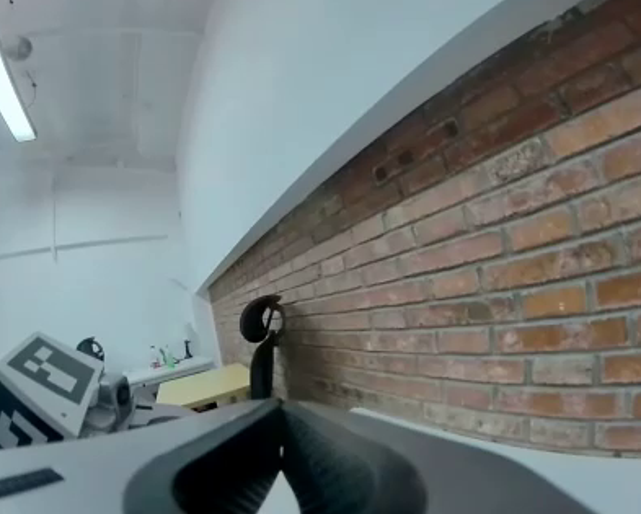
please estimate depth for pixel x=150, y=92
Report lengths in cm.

157.9 centimetres

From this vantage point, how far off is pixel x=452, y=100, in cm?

41.2 centimetres

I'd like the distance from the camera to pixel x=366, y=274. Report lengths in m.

0.632 metres

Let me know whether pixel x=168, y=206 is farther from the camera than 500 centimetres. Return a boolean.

false

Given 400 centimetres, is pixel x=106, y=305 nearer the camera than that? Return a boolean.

true

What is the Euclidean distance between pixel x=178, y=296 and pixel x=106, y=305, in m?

0.666 metres

